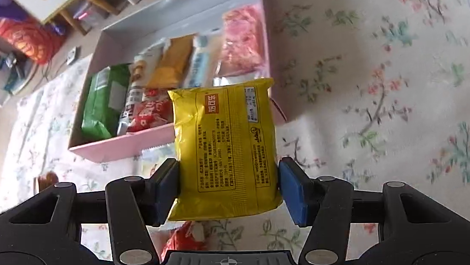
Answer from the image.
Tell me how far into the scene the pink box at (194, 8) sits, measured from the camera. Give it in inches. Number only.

16.0

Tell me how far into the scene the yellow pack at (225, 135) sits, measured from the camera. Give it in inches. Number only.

5.1

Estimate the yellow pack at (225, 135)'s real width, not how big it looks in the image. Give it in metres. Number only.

0.040

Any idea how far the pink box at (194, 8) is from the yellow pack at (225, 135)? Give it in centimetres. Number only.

30.8

